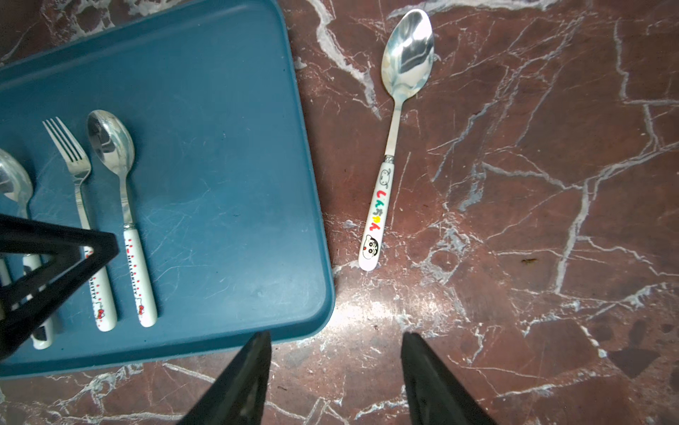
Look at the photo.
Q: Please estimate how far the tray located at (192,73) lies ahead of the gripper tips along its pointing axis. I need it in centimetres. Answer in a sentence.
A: The fingertips would come level with the tray located at (192,73) after a forward move of 16.9 centimetres.
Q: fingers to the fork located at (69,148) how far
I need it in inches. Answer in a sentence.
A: The gap from the gripper tips to the fork located at (69,148) is around 11.4 inches.
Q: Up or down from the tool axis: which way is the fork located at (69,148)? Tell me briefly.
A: It's up.
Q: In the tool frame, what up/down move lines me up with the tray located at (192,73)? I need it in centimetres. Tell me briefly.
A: The gripper should go 9.4 centimetres up.
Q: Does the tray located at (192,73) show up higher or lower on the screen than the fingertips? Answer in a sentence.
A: In the image, the tray located at (192,73) appears higher than the fingertips.
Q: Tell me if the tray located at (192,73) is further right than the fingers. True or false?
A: False
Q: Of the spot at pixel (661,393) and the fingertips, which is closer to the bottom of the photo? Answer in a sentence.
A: The spot at pixel (661,393) is closer to the bottom edge than the fingertips.
